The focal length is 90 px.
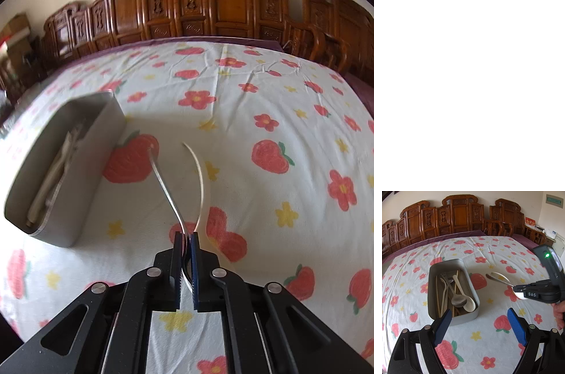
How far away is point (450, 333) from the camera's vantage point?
0.606 ft

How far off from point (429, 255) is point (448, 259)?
14.6 centimetres

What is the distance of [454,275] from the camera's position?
0.306m

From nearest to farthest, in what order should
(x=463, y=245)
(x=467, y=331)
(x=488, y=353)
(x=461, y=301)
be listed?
(x=488, y=353), (x=467, y=331), (x=461, y=301), (x=463, y=245)

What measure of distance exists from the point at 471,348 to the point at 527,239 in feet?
5.079

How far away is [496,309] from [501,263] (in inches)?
8.96

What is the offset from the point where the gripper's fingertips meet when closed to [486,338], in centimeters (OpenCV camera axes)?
(2.0, 9.4, 5.0)

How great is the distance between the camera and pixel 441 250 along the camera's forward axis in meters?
0.471

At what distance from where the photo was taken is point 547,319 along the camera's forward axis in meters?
0.190

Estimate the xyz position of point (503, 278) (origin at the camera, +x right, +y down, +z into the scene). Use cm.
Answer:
(11.3, -1.7, 31.5)

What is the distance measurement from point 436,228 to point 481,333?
52.17 inches

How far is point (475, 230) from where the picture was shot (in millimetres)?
1112

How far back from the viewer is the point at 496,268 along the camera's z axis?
0.357 meters

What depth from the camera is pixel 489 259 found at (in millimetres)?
401

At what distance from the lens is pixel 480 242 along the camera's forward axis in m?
0.549

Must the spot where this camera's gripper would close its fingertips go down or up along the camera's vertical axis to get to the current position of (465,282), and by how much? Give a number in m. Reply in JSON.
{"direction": "up", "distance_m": 0.043}

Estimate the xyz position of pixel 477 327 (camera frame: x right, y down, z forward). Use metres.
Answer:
(0.008, 0.113, 0.197)

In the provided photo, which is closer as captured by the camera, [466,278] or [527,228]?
[466,278]

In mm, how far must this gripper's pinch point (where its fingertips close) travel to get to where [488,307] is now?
116

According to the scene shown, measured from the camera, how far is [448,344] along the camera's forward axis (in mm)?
165

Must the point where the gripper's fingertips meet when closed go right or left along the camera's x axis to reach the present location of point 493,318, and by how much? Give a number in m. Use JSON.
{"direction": "right", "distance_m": 0.042}

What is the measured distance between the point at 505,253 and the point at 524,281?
22.0cm

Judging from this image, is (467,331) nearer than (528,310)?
Yes

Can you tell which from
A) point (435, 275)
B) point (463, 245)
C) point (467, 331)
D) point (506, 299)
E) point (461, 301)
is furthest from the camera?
point (463, 245)

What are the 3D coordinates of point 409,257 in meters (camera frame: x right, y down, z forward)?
(-0.442, -0.173, 0.455)

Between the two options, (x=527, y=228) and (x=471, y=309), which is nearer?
(x=471, y=309)

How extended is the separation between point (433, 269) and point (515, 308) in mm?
303
